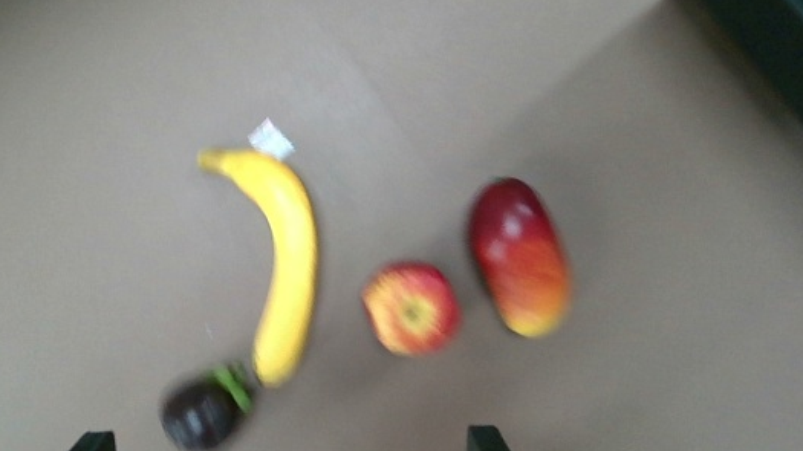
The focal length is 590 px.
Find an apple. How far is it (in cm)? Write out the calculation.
Location: (409, 298)
Endpoints: (395, 263), (429, 352)
Span in pixels = √((429 - 395)² + (352 - 263)²) = 95 px
Actual span ≈ 6.9 cm
Depth = focal length × actual span / span in pixels = 590 × 6.9 / 95 = 42.9 cm
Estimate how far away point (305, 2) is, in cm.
47.4
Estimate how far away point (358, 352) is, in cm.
48.8
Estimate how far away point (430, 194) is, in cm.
48.1
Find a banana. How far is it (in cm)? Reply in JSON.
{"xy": [262, 176], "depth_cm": 45.6}
